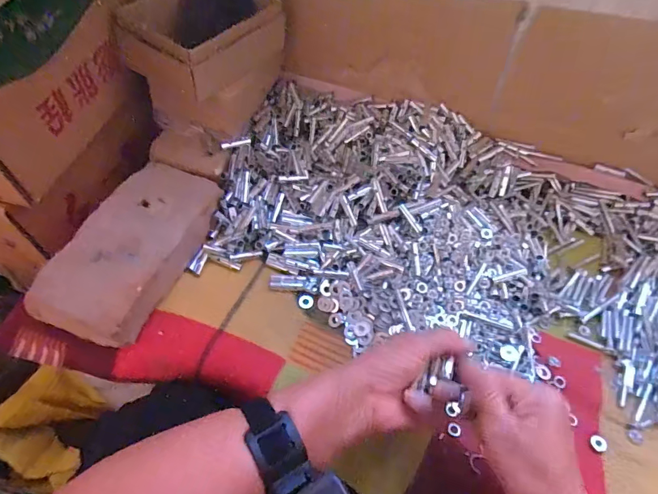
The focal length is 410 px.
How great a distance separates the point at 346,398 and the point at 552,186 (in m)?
0.486

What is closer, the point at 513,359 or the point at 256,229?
the point at 513,359

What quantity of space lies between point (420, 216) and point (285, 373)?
263mm

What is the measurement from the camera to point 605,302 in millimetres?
507

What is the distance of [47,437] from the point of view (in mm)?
581

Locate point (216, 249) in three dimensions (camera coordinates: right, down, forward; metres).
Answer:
(-0.142, 0.003, 0.513)

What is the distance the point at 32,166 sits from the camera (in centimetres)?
41.8

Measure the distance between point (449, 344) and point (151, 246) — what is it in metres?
0.329

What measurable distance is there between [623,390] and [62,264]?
0.608 metres

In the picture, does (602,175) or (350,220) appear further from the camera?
(602,175)

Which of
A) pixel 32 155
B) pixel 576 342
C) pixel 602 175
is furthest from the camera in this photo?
pixel 602 175

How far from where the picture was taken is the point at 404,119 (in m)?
0.610

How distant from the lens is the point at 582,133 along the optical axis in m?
0.581

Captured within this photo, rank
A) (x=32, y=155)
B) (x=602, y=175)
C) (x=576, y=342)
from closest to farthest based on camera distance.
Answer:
(x=32, y=155) → (x=576, y=342) → (x=602, y=175)

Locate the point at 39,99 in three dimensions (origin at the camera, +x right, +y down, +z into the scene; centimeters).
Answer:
(-28.9, -14.7, 40.7)

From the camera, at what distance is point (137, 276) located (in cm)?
42.5

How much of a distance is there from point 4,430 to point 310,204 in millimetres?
515

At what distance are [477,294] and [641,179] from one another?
324mm

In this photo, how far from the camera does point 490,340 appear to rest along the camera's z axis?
46.1cm

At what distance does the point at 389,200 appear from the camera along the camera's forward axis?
544mm

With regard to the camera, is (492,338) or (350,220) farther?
(350,220)

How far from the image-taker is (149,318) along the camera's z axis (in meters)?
0.450

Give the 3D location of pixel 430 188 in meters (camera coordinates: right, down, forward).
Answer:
(0.137, -0.079, 0.553)
